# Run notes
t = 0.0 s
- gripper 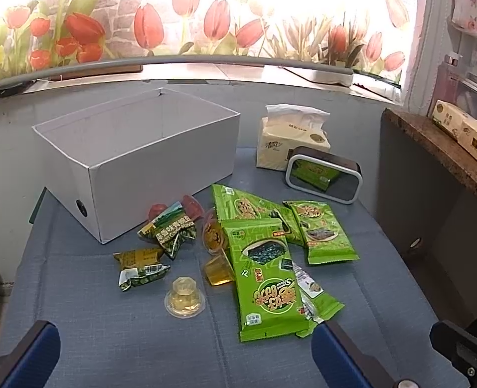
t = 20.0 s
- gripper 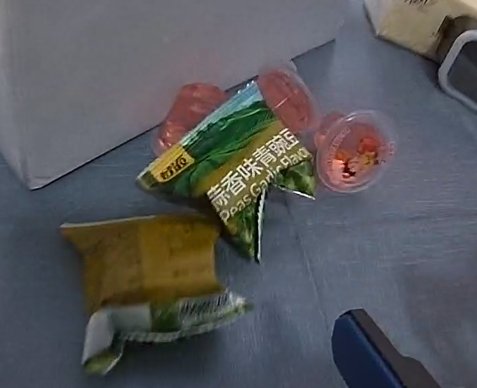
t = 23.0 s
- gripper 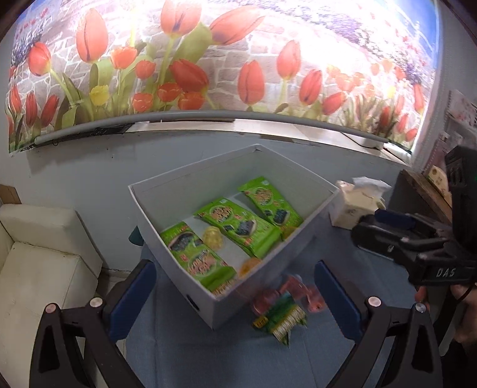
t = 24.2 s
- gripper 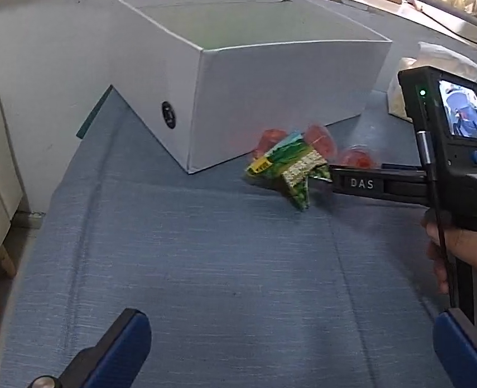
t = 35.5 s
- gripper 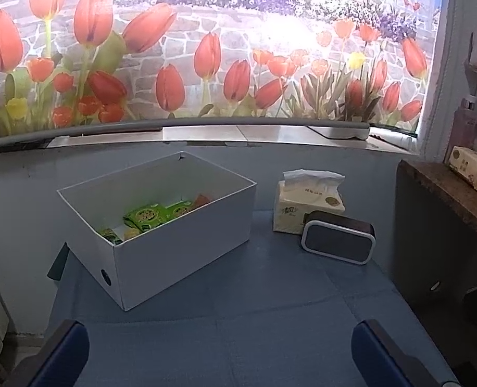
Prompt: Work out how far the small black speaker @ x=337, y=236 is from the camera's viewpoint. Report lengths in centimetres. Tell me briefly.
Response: Estimated at 56.2 cm.

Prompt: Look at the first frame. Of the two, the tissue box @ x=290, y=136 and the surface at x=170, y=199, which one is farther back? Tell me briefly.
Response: I'd go with the tissue box @ x=290, y=136.

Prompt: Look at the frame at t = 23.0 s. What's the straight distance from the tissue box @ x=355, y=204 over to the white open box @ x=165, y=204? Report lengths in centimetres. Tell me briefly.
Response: It comes to 38.3 cm.

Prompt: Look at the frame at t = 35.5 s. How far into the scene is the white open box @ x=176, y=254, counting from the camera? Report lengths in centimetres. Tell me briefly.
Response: I'd estimate 45.5 cm.

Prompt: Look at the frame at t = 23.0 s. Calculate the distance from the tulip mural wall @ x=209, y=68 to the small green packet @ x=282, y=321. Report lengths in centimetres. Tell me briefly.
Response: roughly 44.7 cm

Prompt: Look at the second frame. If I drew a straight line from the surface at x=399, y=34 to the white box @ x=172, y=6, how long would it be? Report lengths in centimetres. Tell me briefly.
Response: Around 28.3 cm.

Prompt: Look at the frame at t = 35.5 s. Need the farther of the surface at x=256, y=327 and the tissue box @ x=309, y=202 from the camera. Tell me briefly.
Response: The tissue box @ x=309, y=202 is more distant.

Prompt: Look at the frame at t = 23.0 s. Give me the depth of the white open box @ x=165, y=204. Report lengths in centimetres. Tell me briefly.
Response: 30.9 cm.

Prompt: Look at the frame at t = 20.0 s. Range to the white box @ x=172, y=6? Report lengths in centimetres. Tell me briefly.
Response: Close to 15.8 cm.

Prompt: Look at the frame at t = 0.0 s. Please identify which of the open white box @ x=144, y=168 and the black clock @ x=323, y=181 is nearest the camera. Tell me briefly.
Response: The open white box is closest.

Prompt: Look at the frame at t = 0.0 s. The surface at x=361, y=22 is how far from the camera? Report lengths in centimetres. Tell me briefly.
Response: Depth: 68.5 cm.

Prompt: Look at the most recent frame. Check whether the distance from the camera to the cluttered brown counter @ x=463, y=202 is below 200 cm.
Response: Yes.

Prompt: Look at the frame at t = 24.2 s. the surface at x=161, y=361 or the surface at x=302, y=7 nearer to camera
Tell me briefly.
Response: Looks like the surface at x=161, y=361.

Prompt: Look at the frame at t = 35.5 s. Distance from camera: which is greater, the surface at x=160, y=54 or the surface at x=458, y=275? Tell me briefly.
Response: The surface at x=458, y=275, it's more distant.

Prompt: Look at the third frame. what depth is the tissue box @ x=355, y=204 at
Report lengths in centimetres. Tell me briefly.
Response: It's about 36.1 cm away.

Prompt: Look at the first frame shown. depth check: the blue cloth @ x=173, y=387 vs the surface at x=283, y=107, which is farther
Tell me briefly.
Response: The surface at x=283, y=107.

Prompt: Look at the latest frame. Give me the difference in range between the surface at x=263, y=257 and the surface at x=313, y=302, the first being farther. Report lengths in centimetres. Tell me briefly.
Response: By about 9.4 cm.

